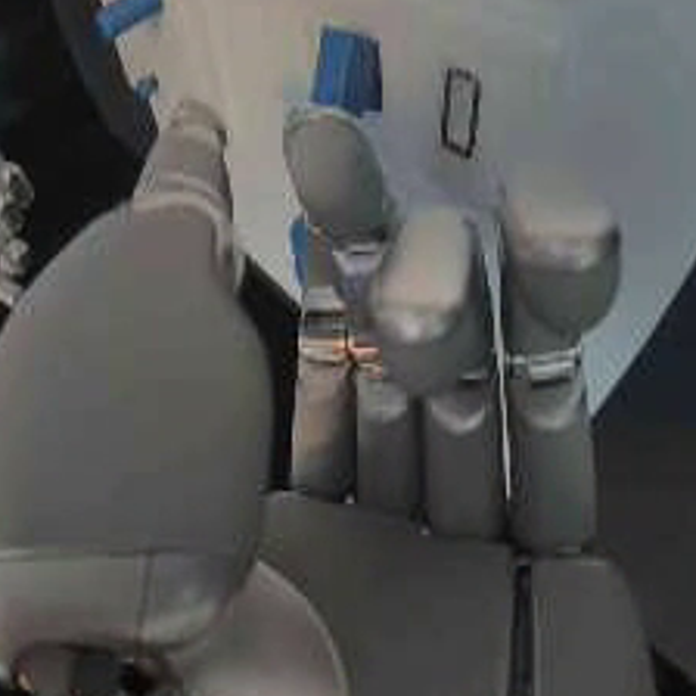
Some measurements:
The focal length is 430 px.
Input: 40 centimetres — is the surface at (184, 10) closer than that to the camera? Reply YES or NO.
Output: YES
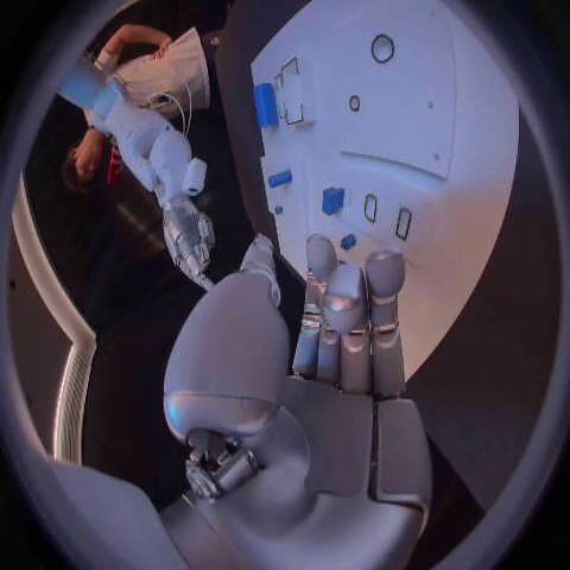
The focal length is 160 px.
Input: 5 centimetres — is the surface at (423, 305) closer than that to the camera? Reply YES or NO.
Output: NO
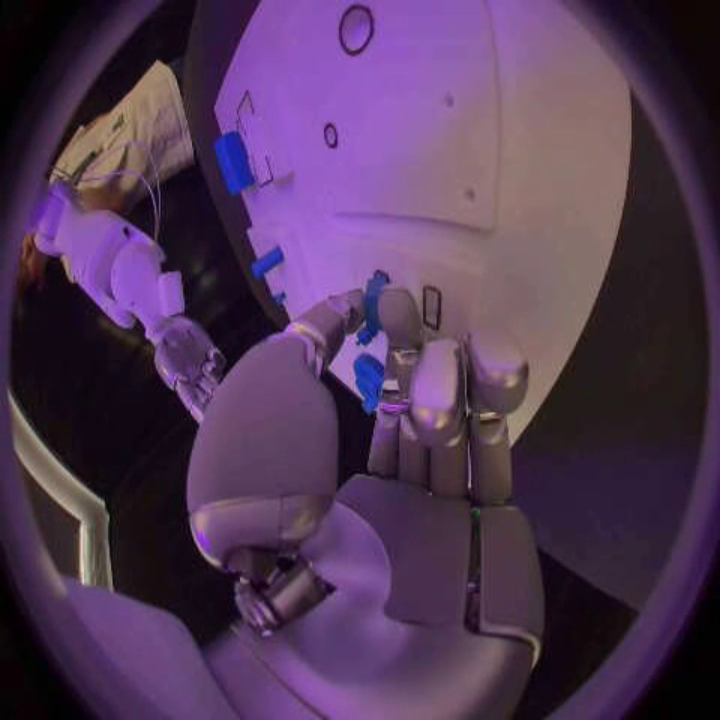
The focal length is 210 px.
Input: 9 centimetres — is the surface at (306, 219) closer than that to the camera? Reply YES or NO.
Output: NO
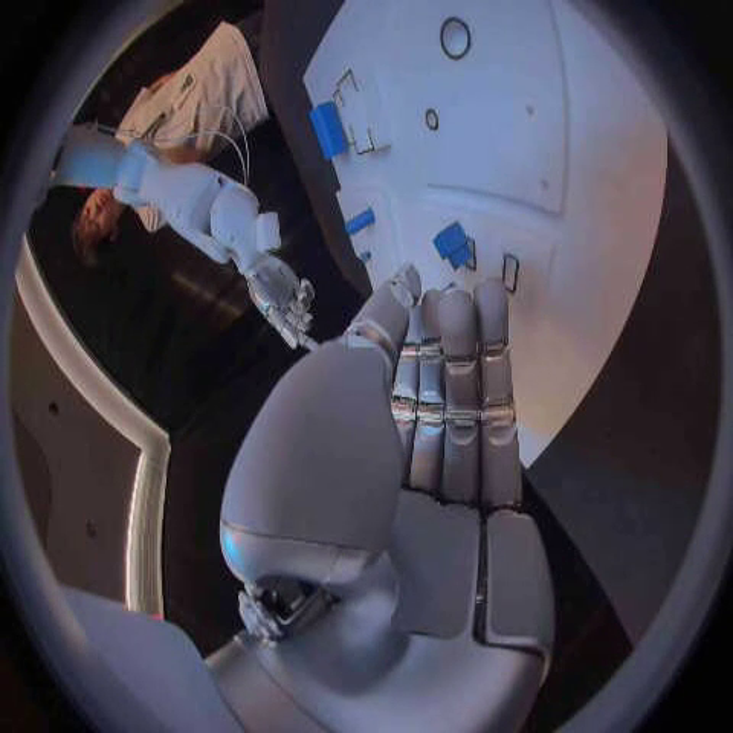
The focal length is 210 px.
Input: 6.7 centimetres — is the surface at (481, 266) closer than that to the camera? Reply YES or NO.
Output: NO
